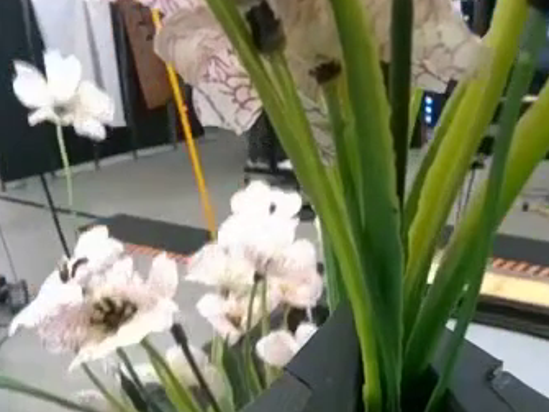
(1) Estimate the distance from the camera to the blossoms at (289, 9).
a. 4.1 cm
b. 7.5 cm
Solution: b. 7.5 cm
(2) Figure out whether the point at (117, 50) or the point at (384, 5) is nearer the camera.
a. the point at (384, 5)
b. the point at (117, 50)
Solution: a. the point at (384, 5)
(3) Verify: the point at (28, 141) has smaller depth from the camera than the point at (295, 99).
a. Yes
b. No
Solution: b. No
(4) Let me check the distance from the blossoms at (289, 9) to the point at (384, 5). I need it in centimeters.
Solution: 1.3 cm.
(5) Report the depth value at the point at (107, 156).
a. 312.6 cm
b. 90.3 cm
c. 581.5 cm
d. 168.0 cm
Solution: c. 581.5 cm
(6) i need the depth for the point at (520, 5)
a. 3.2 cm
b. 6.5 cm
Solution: b. 6.5 cm
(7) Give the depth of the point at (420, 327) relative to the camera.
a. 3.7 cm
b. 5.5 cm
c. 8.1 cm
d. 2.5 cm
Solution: c. 8.1 cm
